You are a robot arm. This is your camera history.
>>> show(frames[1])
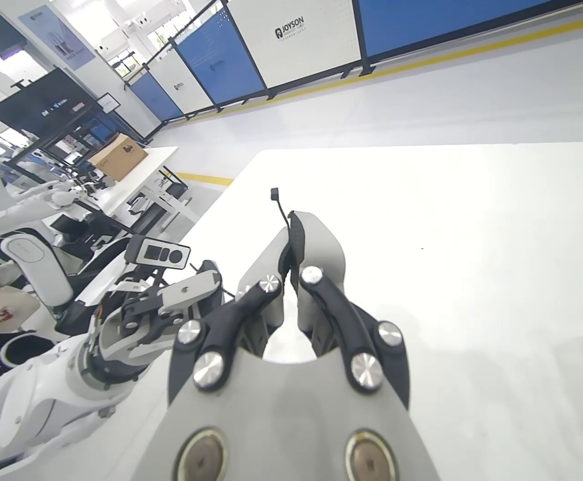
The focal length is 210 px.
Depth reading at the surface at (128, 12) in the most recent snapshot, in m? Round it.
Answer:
About 3.4 meters.
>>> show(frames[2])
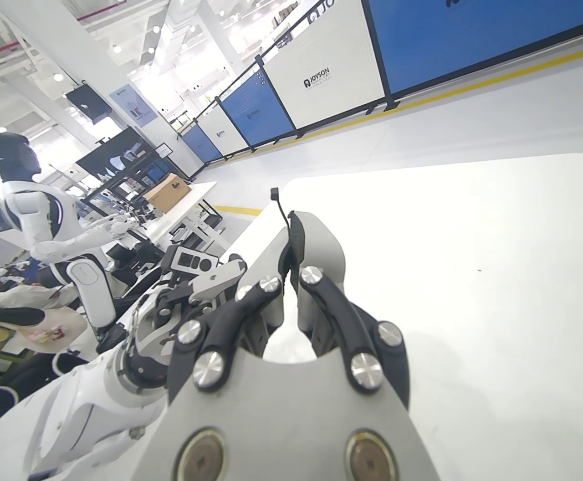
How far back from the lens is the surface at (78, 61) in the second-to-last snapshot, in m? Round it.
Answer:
About 3.0 meters.
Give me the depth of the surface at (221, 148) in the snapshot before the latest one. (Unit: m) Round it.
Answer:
About 2.6 meters.
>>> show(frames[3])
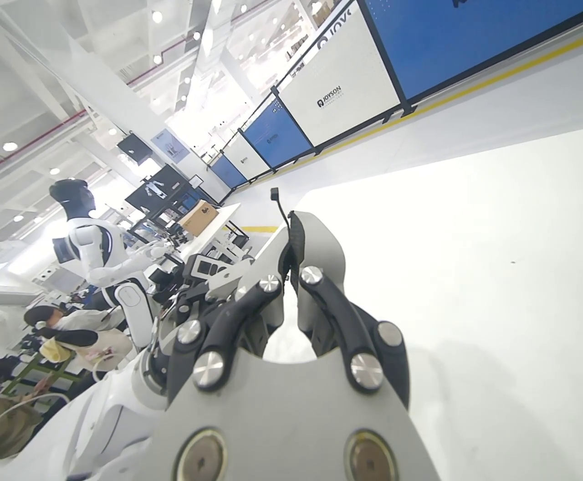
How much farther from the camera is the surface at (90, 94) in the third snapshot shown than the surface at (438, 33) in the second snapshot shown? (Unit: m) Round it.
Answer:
1.1 meters.
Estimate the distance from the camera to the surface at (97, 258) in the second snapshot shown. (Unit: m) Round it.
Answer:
About 1.1 meters.
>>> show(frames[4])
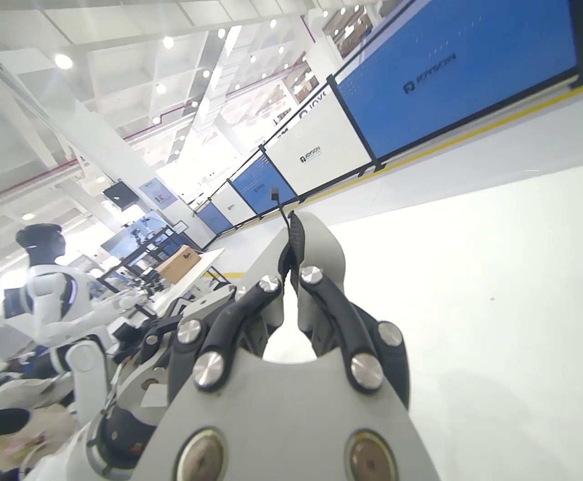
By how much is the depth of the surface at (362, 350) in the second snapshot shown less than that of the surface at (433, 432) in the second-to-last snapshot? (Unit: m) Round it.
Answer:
0.1 meters.
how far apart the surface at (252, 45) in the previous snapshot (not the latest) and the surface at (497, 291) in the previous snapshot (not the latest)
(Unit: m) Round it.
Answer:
About 6.4 meters.
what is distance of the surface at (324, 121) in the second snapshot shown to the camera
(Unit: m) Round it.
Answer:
About 2.7 meters.
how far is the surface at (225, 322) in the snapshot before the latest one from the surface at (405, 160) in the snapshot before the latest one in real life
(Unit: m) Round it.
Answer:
About 1.9 meters.
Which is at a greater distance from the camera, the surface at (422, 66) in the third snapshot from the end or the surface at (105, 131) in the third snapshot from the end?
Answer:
The surface at (105, 131) in the third snapshot from the end.
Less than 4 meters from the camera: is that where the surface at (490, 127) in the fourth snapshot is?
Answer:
Yep.
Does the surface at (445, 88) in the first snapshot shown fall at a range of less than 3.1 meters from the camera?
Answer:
Yep.
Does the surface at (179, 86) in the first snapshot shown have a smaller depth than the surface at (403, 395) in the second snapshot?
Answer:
Nope.
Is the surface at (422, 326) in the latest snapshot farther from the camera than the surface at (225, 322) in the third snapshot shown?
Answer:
Yep.
